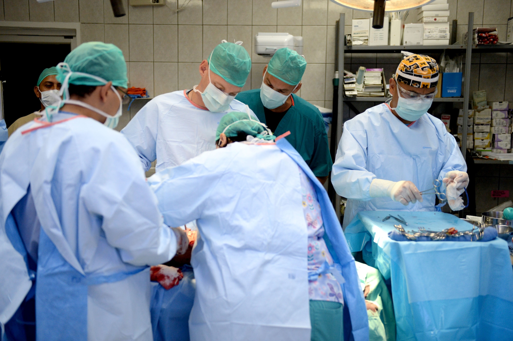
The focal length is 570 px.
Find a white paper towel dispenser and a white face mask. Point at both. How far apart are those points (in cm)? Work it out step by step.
White paper towel dispenser: pixel (276, 43), depth ≈ 393.6 cm
White face mask: pixel (66, 99), depth ≈ 175.6 cm
Offset across the image ≈ 98.4 cm
Depth offset = 393.6 - 175.6 = 218.0 cm
Distance = √(offset across the image² + depth offset²) = √(98.4² + 218.0²) = 239.2 cm
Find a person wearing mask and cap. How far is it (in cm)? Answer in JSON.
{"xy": [399, 147], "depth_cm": 270.7}
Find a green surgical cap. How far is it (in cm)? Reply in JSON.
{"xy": [96, 65], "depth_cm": 176.7}
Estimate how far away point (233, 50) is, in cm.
248.6
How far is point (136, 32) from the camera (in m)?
4.406
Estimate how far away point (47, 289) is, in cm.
175.3
